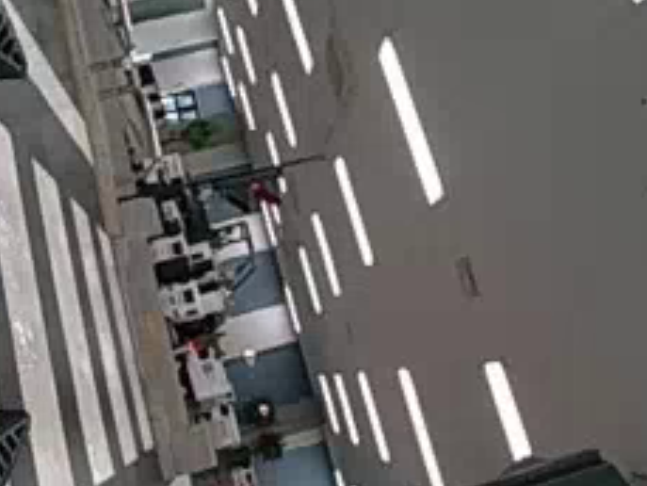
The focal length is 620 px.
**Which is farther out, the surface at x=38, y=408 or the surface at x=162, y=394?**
The surface at x=162, y=394.

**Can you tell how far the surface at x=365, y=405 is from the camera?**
8.92 meters.

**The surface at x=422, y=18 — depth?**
4.03 meters.

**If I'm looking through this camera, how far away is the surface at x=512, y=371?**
4.03 meters.

